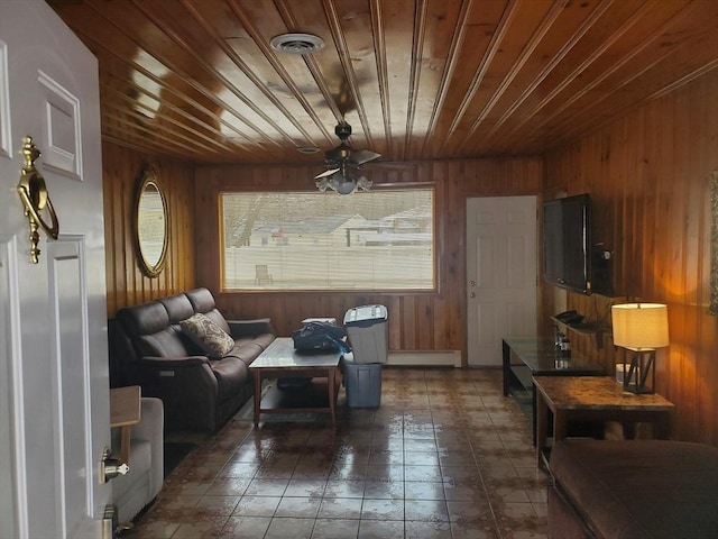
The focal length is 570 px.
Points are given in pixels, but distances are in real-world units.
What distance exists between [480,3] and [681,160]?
5.59ft

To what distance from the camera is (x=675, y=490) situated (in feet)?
6.13

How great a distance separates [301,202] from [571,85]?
3.78m

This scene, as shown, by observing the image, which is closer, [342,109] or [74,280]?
[74,280]

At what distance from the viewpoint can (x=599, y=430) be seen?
3.80 metres

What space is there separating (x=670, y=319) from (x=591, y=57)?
1527 mm

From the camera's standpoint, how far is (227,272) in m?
6.57

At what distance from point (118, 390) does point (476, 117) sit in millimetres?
2880

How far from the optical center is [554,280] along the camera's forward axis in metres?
4.74

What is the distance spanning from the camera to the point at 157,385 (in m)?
4.25

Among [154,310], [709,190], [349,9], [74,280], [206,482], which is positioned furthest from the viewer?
[154,310]

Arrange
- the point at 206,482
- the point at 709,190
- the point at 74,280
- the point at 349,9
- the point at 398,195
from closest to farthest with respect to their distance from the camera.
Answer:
1. the point at 74,280
2. the point at 349,9
3. the point at 709,190
4. the point at 206,482
5. the point at 398,195

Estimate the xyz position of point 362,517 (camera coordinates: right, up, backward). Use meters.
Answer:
(0.02, -1.30, -2.99)

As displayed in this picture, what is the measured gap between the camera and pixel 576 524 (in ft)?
7.04

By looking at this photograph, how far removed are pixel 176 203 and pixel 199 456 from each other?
118 inches

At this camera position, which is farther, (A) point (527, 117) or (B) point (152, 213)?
(B) point (152, 213)

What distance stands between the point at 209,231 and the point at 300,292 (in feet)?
4.12

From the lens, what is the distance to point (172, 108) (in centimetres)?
359

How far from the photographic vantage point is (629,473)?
2.02 m

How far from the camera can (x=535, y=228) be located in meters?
6.04

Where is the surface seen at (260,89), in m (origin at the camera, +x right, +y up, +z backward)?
(-0.54, 1.00, -3.15)

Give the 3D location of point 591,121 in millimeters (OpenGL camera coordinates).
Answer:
(1693, 1073, -4141)

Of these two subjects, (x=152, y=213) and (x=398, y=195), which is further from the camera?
(x=398, y=195)
